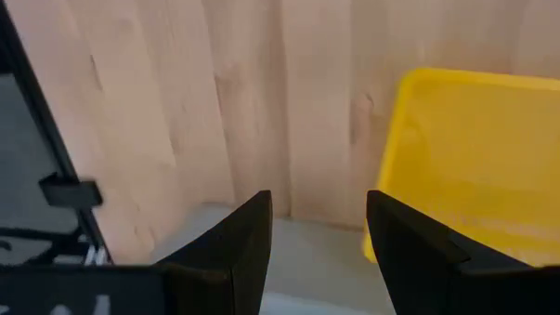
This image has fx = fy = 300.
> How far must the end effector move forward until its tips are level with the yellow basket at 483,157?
8.5 cm
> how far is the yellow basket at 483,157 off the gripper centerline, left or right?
11.3 cm to the right
